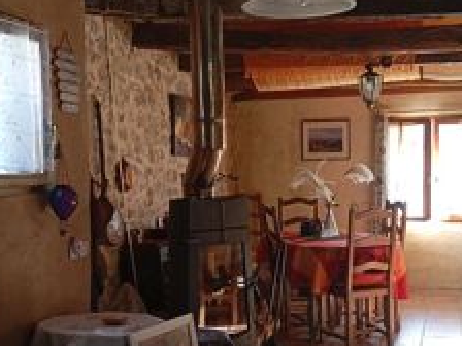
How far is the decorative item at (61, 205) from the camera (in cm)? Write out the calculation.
Edges: (62, 183), (62, 222)
Real size ≈ 19.9 cm
Size in the image = 222 − 183 = 39 px
Focal length ≈ 710 px
Distance from the camera = focal length × real size ÷ size in the image = 710 × 19.9 ÷ 39 = 362.3 cm
